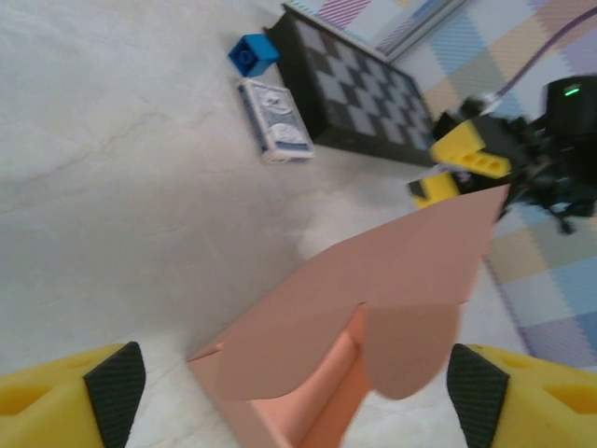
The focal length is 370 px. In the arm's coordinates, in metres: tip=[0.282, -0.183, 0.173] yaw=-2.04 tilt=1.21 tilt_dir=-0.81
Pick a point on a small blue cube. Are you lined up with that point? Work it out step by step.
Small blue cube: pixel (252, 53)
Where the gripper would land if it went straight down: (92, 425)
Offset right in the picture ≈ 0.045 m
Offset up in the picture ≈ 0.352 m
Picture right, in the arm's axes = (cos(yaw), sin(yaw)) = (cos(-2.04), sin(-2.04)) = (-0.452, -0.892)
Picture up, in the arm's axes = (-sin(yaw), cos(yaw)) = (0.892, -0.452)
Move = offset right * picture right + offset up * picture up = 0.045 * (-0.452, -0.892) + 0.352 * (0.892, -0.452) = (0.294, -0.199) m
Target = tip + move = (0.282, -0.183) + (0.294, -0.199) = (0.576, -0.382) m
Length of the move = sqrt(0.294^2 + (-0.199)^2) = 0.355 m
Lined up (within 0.02 m)? 0.355 >= 0.02, so no
